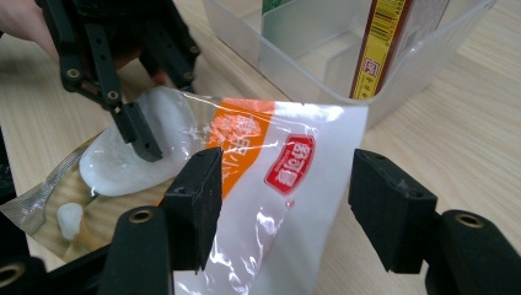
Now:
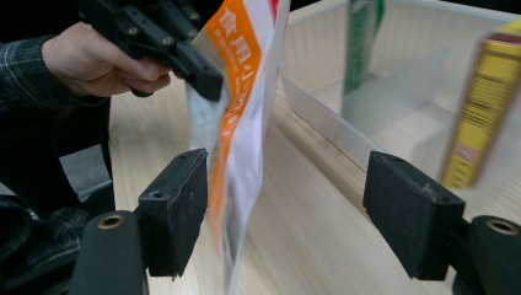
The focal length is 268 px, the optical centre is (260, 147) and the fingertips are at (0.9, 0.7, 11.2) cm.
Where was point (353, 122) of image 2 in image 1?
[274, 42]
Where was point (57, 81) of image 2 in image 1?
out of view
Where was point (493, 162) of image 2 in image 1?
[390, 75]
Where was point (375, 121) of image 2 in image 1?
[299, 47]
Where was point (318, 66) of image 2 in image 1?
out of view
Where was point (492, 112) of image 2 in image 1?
[392, 22]
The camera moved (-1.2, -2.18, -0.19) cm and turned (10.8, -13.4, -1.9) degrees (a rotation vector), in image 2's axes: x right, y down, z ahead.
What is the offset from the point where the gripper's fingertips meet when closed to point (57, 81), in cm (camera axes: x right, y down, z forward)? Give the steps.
In image 1: out of view, so can't triangulate
Depth ≈ 25.0 cm
Right of the camera ≈ -19.2 cm
Down from the camera ≈ -6.2 cm
Offset = (right, down, depth) - fingertips = (-19.2, -6.2, 25.0) - (0.9, 0.7, 11.2) = (-20.1, -6.9, 13.8) cm
Is that point where the fingertips would close? no
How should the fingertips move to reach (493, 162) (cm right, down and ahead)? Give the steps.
In image 1: (390, 75)
Lens distortion: small
With the camera's turn undone = (390, 75) rotated by (-10.8, 13.4, 1.9) degrees = (475, 126)
Disparity in y = 126 - 162 = -36 px
Pixels from centre = 126 - 147 = -21 px
Depth = (focal length × move down - pixels from centre × move ahead) / disparity = (268 × (-2.18) - (-21) × (-0.19)) / (-36) = (-584.24 - 3.99) / (-36) = -588.23 / (-36) = 16.3 cm
Right of the camera ≈ 14.3 cm
Down from the camera ≈ 1.0 cm
Offset = (right, down, depth) - fingertips = (14.3, 1.0, 16.3) - (0.9, 0.7, 11.2) = (13.4, 0.3, 5.1) cm
Is that point where the fingertips would close? no
